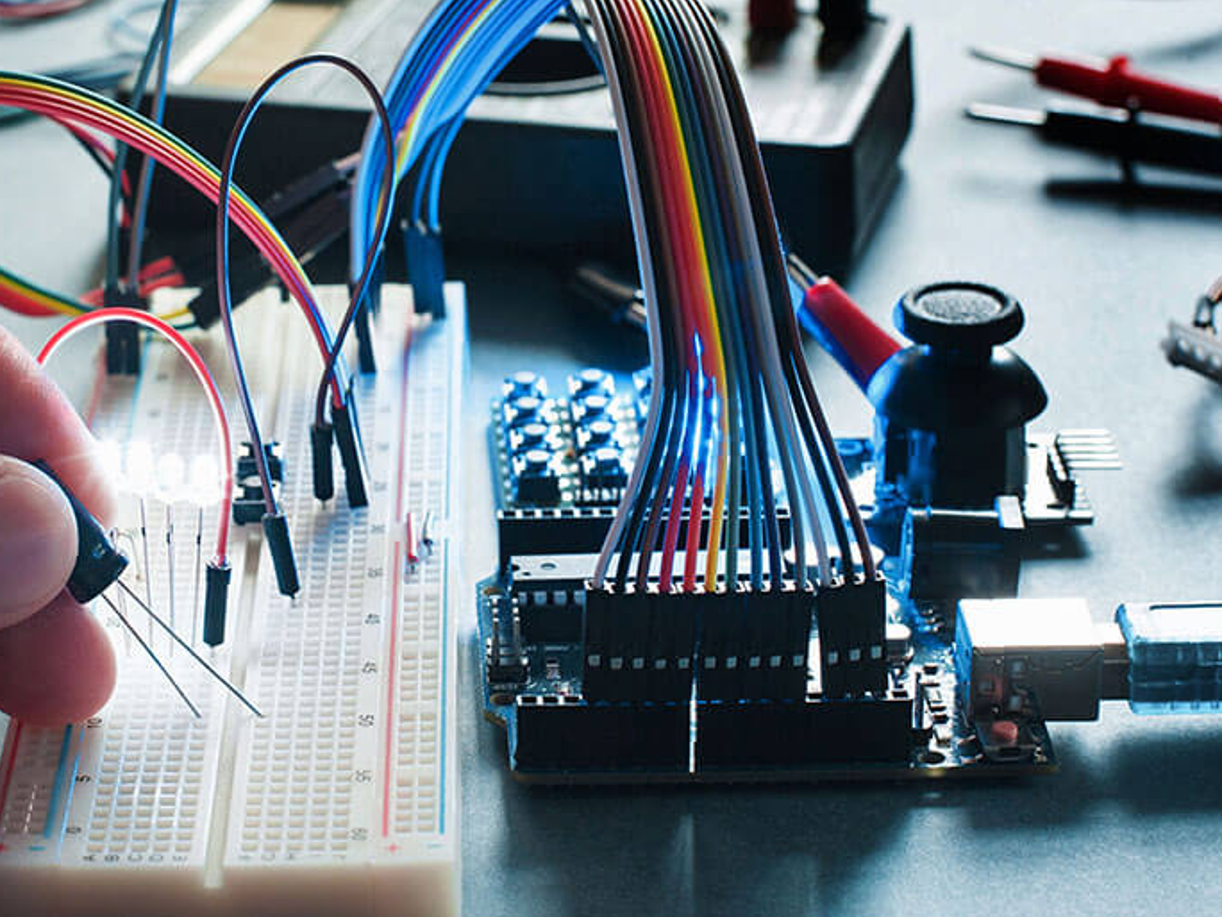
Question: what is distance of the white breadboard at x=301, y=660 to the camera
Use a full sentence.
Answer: The distance between the lens and the white breadboard at x=301, y=660 is 14.0 inches.

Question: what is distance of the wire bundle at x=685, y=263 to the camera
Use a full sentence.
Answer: The distance between the lens and the wire bundle at x=685, y=263 is 12.9 inches.

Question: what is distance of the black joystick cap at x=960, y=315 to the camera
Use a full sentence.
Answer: The distance between the lens and the black joystick cap at x=960, y=315 is 14.4 inches.

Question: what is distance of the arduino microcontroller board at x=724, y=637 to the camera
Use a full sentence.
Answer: The distance between the lens and the arduino microcontroller board at x=724, y=637 is 13.3 inches.

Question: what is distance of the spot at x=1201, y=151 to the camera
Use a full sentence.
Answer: The distance between the lens and the spot at x=1201, y=151 is 18.8 inches.

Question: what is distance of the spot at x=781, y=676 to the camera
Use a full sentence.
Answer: The distance between the lens and the spot at x=781, y=676 is 13.4 inches.

